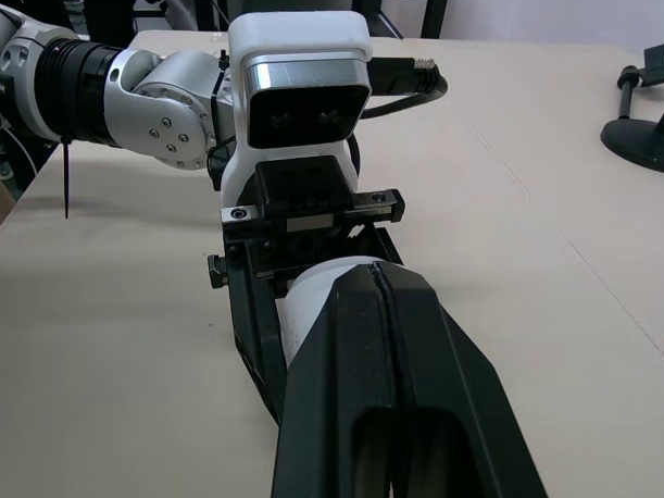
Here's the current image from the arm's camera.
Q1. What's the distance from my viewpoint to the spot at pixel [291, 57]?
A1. Looks like 129 mm.

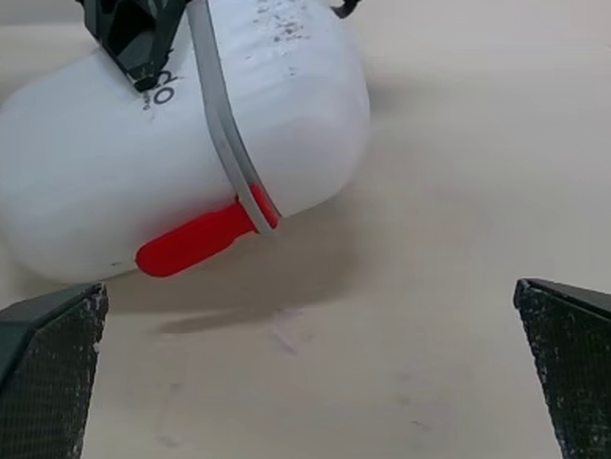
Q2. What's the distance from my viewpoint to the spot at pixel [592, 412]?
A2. Looks like 83 mm.

